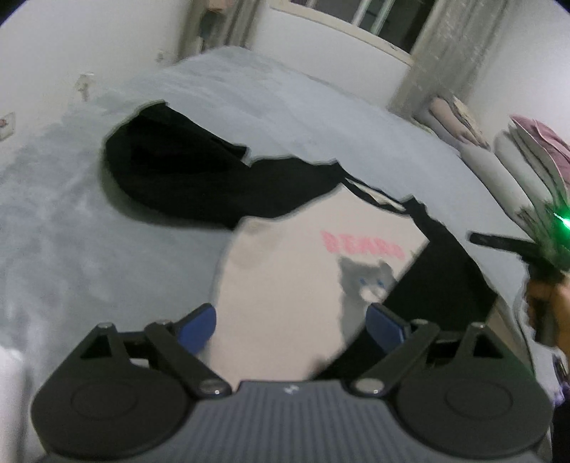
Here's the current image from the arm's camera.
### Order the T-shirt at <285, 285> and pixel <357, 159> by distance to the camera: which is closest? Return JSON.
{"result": "T-shirt at <285, 285>"}

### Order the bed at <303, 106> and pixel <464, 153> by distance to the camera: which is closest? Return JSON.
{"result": "bed at <303, 106>"}

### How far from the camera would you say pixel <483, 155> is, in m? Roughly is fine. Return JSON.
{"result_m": 1.08}

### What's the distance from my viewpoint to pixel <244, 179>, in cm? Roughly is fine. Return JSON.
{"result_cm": 27}

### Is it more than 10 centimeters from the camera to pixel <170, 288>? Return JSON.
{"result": true}

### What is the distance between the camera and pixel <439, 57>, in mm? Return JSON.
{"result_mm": 1711}

